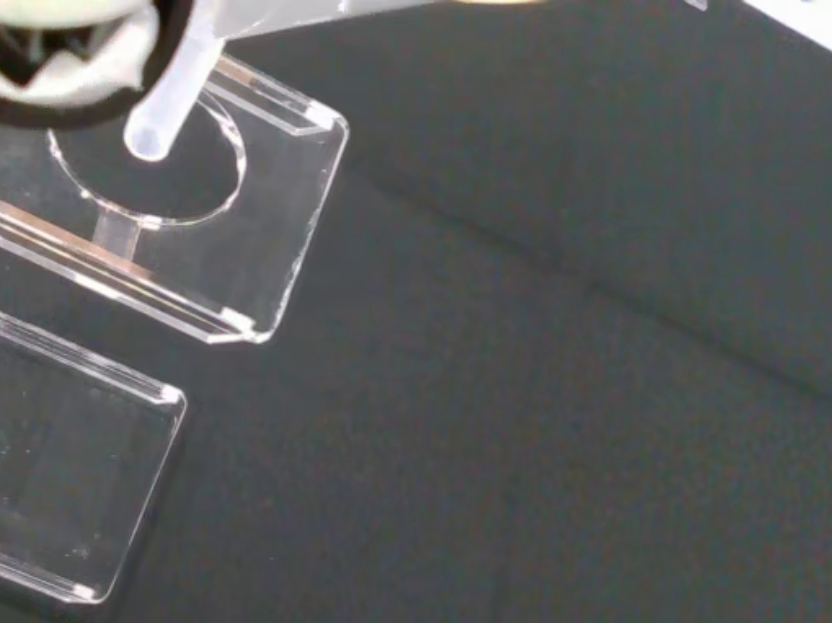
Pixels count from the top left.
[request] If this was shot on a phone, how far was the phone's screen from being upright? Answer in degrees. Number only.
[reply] 48
